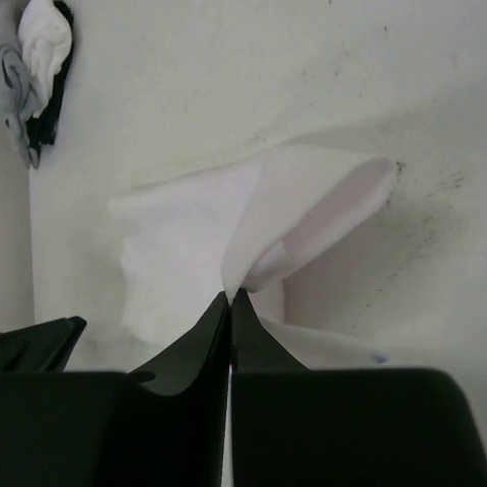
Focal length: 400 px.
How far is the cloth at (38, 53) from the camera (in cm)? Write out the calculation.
Real size ≈ 6.9 cm
Edges: (21, 53), (68, 53)
Size in pixels = 68 − 21 = 47 px
Distance from the camera = focal length × real size ÷ size in pixels = 400 × 6.9 ÷ 47 = 58.7 cm
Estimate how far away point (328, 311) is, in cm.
24.9
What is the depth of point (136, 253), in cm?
41.1
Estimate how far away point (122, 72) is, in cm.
46.3
